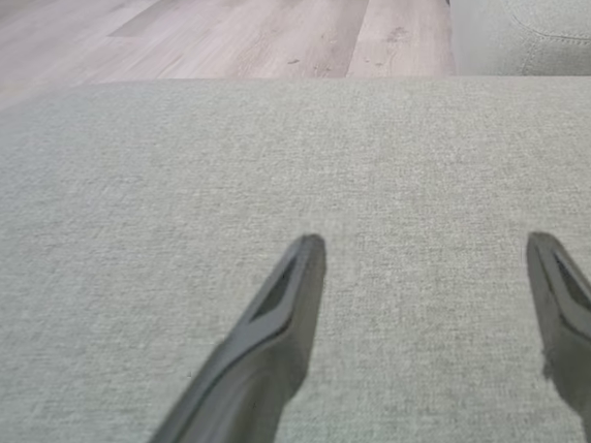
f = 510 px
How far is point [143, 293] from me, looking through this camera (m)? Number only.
0.201
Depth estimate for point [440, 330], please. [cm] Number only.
16.1
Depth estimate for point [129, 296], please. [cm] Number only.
20.1
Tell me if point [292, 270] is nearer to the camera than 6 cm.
no
